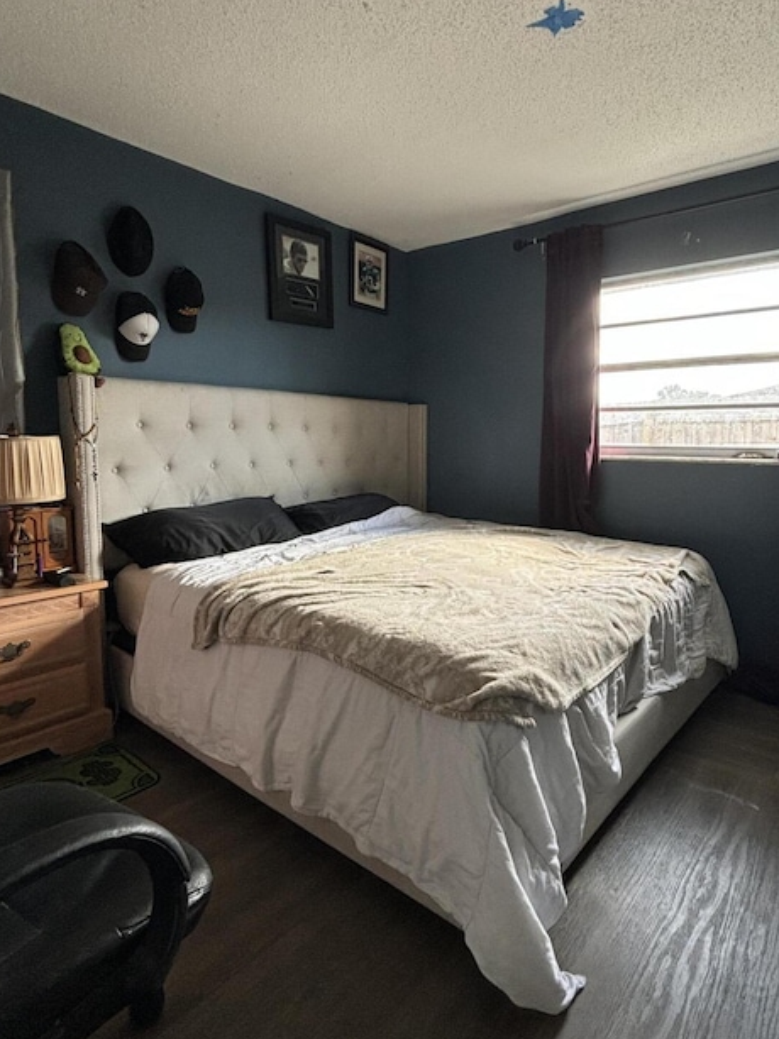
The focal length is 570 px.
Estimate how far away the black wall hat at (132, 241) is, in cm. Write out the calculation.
Opposite edges: (123, 205), (136, 277)
Physical span ~ 31.9 cm
Span in pixels = sqrt((136 - 123)**2 + (277 - 205)**2) = 73 px
Depth = focal length * physical span / span in pixels = 570 * 31.9 / 73 = 249.1 cm
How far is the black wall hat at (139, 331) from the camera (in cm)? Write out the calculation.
Opposite edges: (136, 291), (136, 363)
Physical span ~ 31.7 cm
Span in pixels = 363 - 291 = 72 px
Depth = focal length * physical span / span in pixels = 570 * 31.7 / 72 = 251.0 cm
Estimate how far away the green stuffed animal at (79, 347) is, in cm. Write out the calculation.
Opposite edges: (71, 324), (84, 376)
Physical span ~ 21.7 cm
Span in pixels = sqrt((84 - 71)**2 + (376 - 324)**2) = 54 px
Depth = focal length * physical span / span in pixels = 570 * 21.7 / 54 = 229.1 cm
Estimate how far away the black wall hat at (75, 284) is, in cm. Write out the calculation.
Opposite edges: (75, 241), (75, 318)
Physical span ~ 31.4 cm
Span in pixels = 318 - 241 = 77 px
Depth = focal length * physical span / span in pixels = 570 * 31.4 / 77 = 232.4 cm
